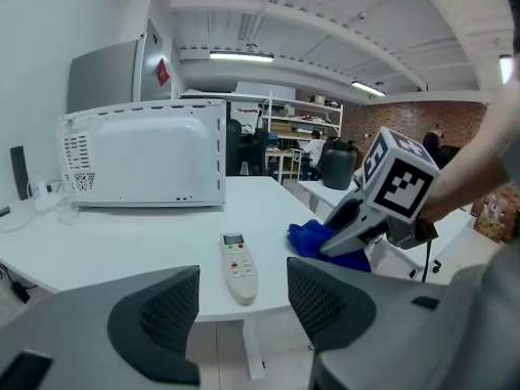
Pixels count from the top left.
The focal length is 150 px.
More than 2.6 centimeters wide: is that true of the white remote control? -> Yes
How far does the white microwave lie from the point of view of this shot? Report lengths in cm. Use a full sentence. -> The photo places the white microwave at a depth of 28.7 centimeters.
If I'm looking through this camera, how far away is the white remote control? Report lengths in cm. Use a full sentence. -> The photo places the white remote control at a depth of 20.2 centimeters.
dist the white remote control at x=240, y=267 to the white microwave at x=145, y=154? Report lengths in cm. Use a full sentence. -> The white remote control and the white microwave sit about 28.4 centimeters from each other.
